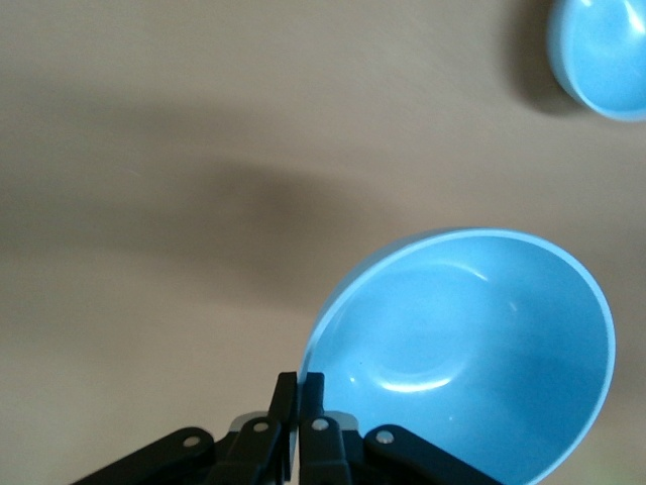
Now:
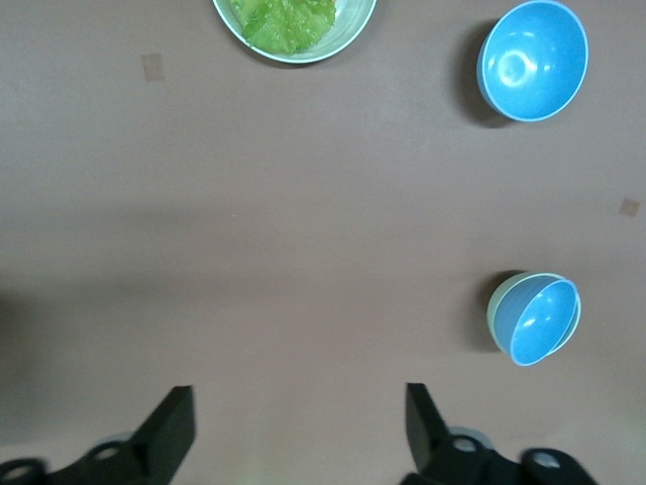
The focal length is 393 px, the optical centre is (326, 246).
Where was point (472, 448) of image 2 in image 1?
on the gripper
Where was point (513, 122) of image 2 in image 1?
[581, 115]
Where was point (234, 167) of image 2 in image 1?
[145, 101]
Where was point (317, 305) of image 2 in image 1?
[249, 320]
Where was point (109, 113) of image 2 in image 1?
out of view
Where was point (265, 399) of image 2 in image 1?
[165, 422]
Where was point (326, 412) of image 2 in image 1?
hidden
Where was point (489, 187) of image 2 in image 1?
[520, 202]
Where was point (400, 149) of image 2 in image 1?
[408, 122]
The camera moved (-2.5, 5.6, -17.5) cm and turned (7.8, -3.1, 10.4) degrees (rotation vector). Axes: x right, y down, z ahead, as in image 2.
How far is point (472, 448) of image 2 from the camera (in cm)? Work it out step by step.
Match in image 1: it moves with the camera, so can't triangulate
Depth by eye: about 10.5 cm
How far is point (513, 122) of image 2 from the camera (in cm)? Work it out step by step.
Match in image 1: (581, 115)
Lens distortion: small
Without the rotation = (581, 115) rotated by (-7.8, 3.1, -10.4) degrees = (577, 124)
Disparity in x = 577 - 513 = 64 px
Pixels from centre = 577 - 326 = 251 px
Depth = (focal length * move right - pixels from centre * move ahead) / disparity = (393 * (-2.5) - 251 * (-17.5)) / 64 = (-982.5 - (-4392.5)) / 64 = 3410 / 64 = 53.3 cm
